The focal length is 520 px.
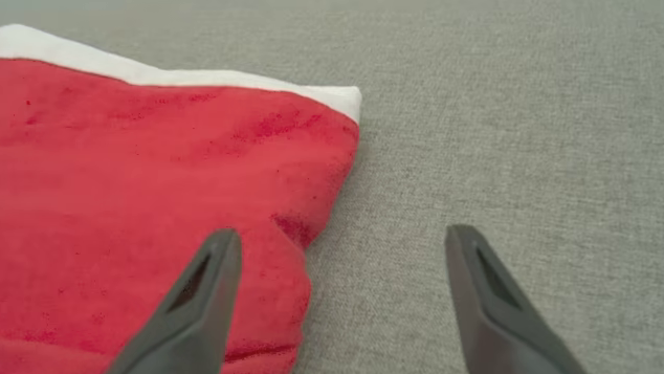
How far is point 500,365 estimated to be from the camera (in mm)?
81

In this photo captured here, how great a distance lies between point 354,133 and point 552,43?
12.0 centimetres

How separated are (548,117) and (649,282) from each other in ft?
0.26

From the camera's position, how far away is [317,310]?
0.16m

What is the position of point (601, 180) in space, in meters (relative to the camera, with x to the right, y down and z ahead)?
(0.092, -0.002, 0.175)

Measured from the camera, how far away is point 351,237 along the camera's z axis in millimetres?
179

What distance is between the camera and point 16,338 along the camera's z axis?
0.12 m

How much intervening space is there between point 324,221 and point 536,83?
0.12 meters

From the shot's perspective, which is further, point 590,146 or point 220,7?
point 220,7

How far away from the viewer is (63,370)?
0.11m

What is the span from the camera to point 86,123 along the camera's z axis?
0.18 m

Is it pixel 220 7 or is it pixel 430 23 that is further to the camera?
pixel 220 7

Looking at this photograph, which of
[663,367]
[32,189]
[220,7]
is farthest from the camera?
[220,7]

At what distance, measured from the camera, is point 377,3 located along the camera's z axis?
319mm

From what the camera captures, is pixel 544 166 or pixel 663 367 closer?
pixel 663 367

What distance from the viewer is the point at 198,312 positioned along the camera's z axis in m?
0.09

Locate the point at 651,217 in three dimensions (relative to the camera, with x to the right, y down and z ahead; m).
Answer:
(0.100, 0.010, 0.161)

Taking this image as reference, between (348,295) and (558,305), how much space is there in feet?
0.20

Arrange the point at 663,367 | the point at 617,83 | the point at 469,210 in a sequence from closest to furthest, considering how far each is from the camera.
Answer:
the point at 663,367
the point at 469,210
the point at 617,83

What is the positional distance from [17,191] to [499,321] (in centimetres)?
14.1

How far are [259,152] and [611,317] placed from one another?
117 mm

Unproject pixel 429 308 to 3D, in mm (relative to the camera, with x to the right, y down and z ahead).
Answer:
(30, 36, 154)

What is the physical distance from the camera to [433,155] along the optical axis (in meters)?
0.20
